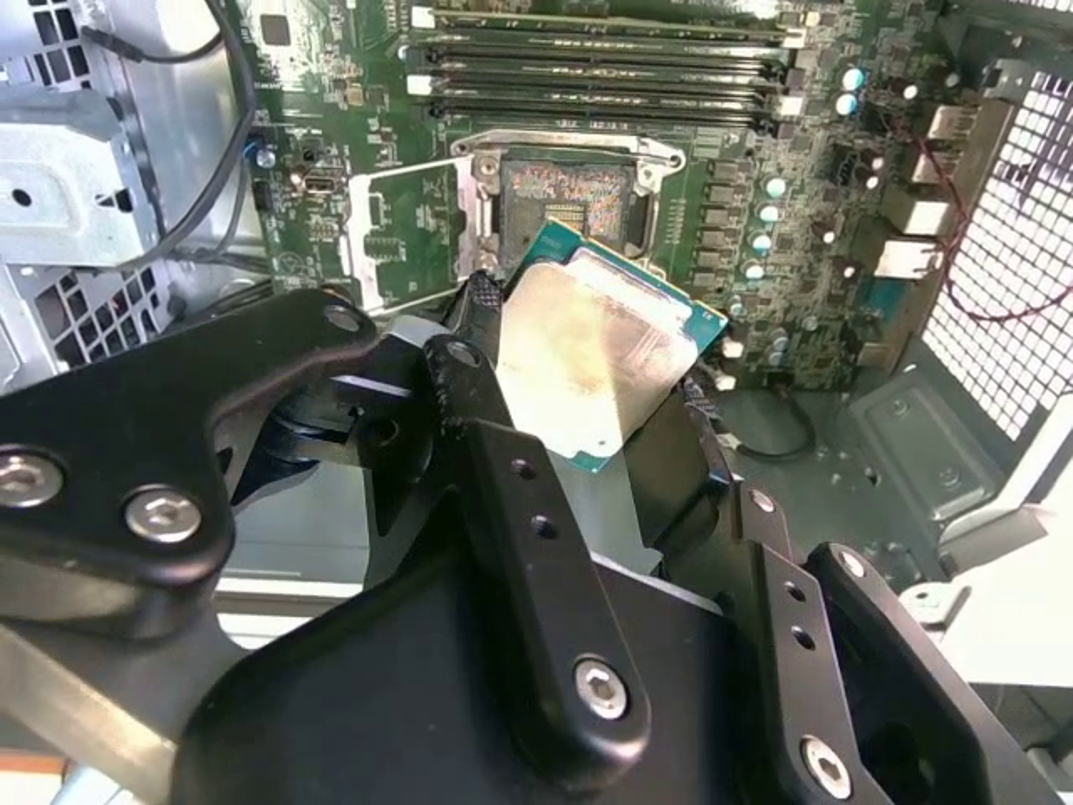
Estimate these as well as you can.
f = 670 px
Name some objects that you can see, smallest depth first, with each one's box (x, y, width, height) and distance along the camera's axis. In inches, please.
- red wire: [914, 134, 159, 190]; 10.4 in
- black cable: [80, 27, 143, 38]; 10.8 in
- green computer motherboard: [236, 0, 735, 389]; 11.4 in
- black cable: [736, 387, 82, 76]; 12.8 in
- black cable: [173, 159, 77, 104]; 13.2 in
- black cable: [213, 253, 59, 20]; 13.4 in
- black cable: [169, 278, 104, 54]; 13.6 in

